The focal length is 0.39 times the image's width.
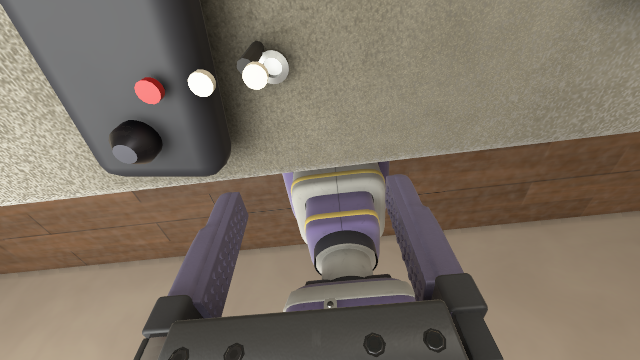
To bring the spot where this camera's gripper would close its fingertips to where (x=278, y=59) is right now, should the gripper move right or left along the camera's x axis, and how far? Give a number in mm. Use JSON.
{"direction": "left", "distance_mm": 40}

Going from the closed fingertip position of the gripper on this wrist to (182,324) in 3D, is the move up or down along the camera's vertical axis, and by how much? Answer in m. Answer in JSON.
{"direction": "down", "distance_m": 0.028}

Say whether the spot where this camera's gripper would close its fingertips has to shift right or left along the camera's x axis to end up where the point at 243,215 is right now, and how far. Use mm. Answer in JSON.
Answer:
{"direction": "left", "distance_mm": 34}

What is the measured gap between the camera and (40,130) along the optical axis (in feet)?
1.074

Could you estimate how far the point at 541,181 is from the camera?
4.408 feet

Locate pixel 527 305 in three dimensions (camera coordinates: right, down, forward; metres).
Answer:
(0.928, 0.561, 1.189)

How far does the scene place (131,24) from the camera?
199 millimetres

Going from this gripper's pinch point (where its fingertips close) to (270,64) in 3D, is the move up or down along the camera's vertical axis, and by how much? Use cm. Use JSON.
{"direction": "up", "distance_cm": 13.1}

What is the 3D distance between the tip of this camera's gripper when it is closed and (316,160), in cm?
23.6

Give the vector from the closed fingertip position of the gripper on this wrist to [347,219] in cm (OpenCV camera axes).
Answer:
(5.4, 6.5, 36.0)

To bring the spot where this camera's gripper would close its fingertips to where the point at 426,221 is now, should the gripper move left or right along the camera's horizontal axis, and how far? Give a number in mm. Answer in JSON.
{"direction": "right", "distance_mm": 42}

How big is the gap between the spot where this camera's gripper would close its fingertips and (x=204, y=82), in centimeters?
15.0

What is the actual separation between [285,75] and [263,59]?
1.05 inches

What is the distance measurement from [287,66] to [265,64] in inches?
1.00

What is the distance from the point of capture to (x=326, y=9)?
10.04 inches

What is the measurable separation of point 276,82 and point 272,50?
3.2cm

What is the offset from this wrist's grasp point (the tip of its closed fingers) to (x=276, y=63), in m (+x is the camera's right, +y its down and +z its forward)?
(-0.043, -0.132, 0.154)

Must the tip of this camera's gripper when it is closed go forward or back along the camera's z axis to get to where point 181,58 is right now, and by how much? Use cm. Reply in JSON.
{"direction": "forward", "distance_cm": 8.9}

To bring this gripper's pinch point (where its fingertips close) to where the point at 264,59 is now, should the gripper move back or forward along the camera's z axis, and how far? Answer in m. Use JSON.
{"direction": "forward", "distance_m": 0.142}

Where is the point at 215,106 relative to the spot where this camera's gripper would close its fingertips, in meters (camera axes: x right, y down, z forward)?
(-0.102, -0.082, 0.136)
